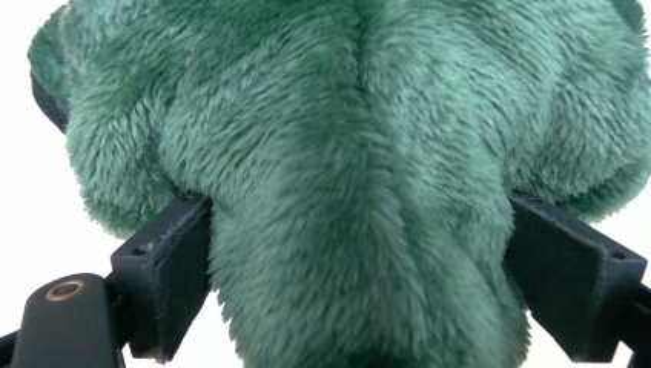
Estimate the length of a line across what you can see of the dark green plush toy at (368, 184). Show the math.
Actual span: about 14.8 cm
Edge pixels: (82, 184), (644, 184)
Apparent span = 644 - 82 = 562 px
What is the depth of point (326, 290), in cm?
6.8
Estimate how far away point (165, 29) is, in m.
0.079
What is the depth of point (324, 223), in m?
0.070
